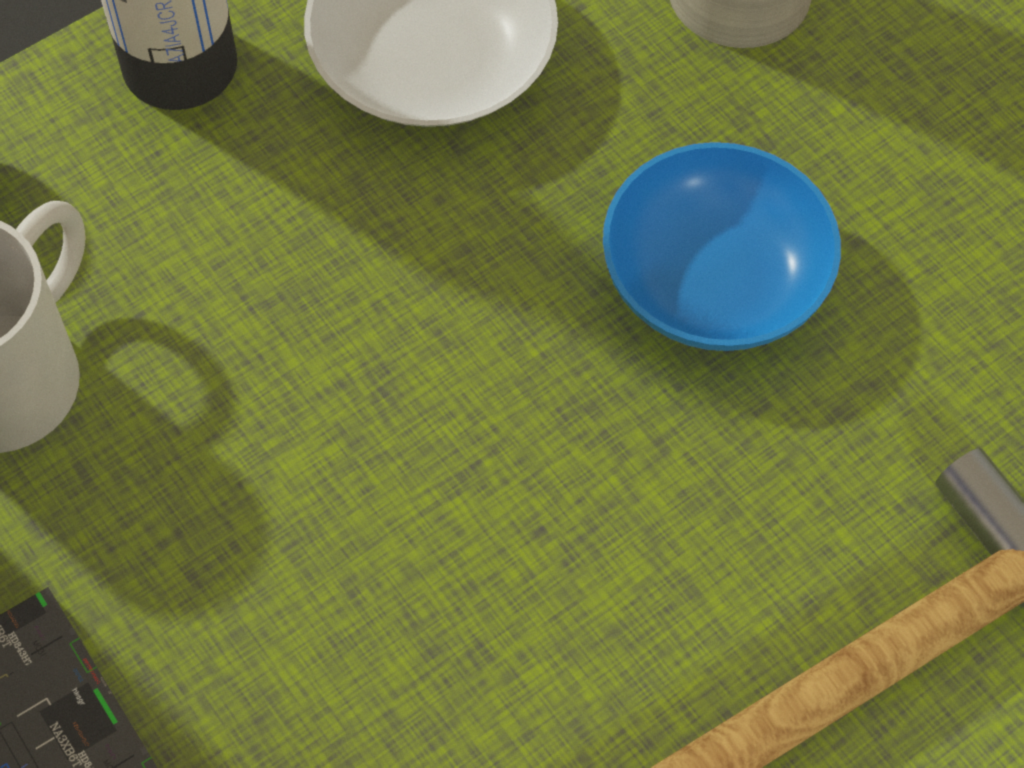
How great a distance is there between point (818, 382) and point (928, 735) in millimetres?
177

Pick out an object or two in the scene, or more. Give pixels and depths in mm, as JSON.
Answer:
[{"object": "mug", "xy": [41, 332], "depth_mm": 886}]

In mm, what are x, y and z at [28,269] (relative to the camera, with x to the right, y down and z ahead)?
(-219, -52, 910)

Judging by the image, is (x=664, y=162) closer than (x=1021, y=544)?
No

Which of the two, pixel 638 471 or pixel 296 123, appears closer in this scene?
pixel 638 471

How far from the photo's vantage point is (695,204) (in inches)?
39.11

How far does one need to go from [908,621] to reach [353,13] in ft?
1.398

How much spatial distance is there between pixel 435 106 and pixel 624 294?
0.158 metres

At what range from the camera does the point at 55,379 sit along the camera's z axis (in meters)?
0.919

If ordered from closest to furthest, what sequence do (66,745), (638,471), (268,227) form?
(66,745) < (638,471) < (268,227)

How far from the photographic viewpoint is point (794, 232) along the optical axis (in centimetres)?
98.2

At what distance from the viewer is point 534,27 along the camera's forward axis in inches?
40.65

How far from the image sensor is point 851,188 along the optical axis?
1.008m

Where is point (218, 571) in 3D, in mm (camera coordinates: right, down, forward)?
(-133, 85, 910)

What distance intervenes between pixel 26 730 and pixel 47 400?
154mm

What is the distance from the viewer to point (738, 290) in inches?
38.39

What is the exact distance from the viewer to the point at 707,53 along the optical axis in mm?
1046

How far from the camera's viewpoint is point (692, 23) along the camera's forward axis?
1.047 m
